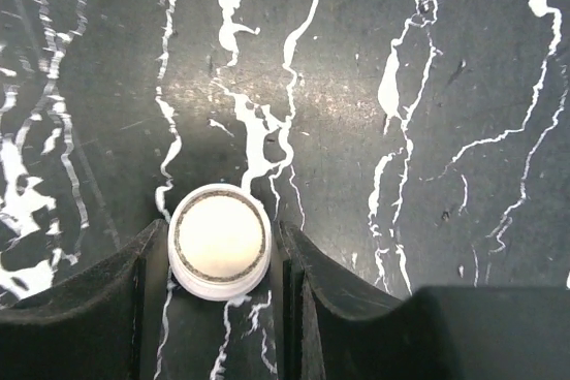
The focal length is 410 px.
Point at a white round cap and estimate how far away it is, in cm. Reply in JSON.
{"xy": [219, 234], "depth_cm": 14.9}
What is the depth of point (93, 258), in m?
0.173
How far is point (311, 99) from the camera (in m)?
0.167
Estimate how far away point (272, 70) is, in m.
0.166
